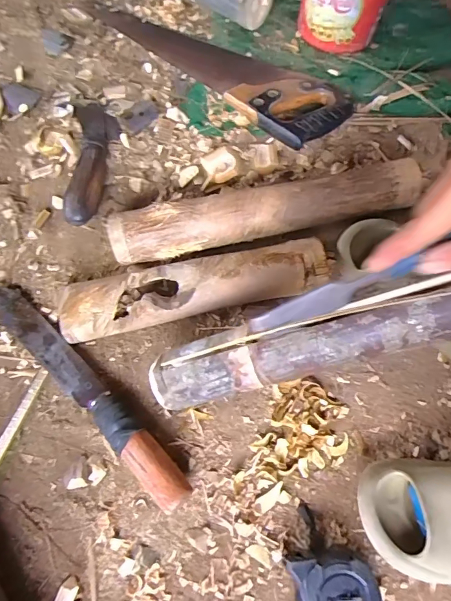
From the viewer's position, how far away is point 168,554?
41.6 centimetres

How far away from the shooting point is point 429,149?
1.997ft

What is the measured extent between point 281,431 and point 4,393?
318 mm

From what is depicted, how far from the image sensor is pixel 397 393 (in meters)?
0.481

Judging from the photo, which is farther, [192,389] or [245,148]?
[245,148]

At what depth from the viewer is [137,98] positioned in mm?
620

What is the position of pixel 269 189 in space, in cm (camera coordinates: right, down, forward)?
(5.4, -13.7, 50.5)

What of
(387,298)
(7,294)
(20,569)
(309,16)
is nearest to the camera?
(387,298)

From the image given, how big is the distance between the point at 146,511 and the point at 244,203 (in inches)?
14.18

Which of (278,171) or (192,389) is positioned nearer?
(192,389)

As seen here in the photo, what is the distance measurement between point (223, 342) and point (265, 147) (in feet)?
1.091

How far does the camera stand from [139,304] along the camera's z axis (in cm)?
47.4

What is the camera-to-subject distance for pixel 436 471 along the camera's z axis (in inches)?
16.43

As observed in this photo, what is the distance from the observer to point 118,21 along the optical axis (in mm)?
684

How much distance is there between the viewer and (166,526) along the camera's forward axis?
424 mm

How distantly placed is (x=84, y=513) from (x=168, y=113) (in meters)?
0.531

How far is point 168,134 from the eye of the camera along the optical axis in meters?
0.591

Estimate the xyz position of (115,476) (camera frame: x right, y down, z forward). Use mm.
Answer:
(-118, 188, 440)

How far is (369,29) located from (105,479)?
2.447 feet

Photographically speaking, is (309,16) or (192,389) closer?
(192,389)

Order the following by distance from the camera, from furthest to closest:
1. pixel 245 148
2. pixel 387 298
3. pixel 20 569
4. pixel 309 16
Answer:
pixel 309 16, pixel 245 148, pixel 20 569, pixel 387 298

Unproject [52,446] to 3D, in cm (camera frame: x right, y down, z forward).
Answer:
(-19.0, 16.0, 45.2)
